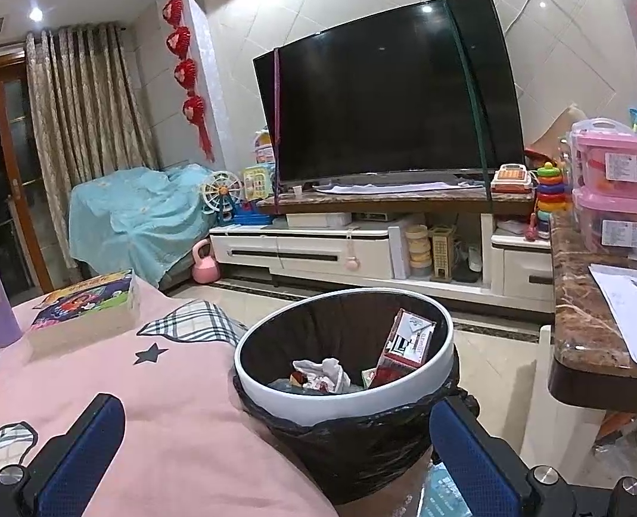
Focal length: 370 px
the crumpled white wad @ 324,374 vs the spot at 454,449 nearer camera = the spot at 454,449
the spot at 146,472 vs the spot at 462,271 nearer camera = the spot at 146,472
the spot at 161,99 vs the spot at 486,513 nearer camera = the spot at 486,513
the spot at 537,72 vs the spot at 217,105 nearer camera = the spot at 537,72
